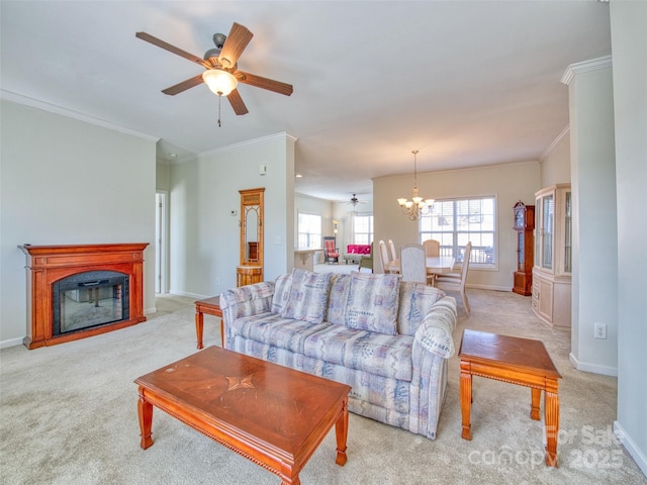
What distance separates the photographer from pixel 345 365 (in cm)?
179

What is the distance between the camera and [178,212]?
537cm

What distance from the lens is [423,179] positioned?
6.64 metres

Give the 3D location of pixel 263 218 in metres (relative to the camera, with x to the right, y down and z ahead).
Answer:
(-0.93, -0.37, 4.23)

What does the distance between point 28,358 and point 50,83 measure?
269 centimetres

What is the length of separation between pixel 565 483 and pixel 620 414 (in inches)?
26.2

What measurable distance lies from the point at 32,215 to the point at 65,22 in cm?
221

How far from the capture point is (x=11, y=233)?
2.94m

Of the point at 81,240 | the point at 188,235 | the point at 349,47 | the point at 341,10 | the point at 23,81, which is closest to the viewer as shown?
the point at 341,10

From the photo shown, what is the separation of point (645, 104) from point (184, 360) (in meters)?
2.85

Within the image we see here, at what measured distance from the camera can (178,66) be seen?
2.43m

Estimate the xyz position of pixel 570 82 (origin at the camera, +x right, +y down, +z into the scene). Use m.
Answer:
(2.31, -1.50, 2.56)

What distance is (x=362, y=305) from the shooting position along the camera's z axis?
218 centimetres

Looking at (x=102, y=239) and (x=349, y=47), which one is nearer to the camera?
(x=349, y=47)

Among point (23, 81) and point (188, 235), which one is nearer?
point (23, 81)

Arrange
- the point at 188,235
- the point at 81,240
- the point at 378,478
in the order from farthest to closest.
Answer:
1. the point at 188,235
2. the point at 81,240
3. the point at 378,478

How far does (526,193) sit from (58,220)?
774 cm

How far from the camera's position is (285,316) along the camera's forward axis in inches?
95.8

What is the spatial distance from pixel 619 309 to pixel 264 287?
256 centimetres

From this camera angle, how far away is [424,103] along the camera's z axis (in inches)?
122

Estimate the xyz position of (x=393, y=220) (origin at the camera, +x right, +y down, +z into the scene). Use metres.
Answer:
(1.78, -0.55, 6.94)

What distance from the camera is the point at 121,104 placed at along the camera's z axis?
3123mm
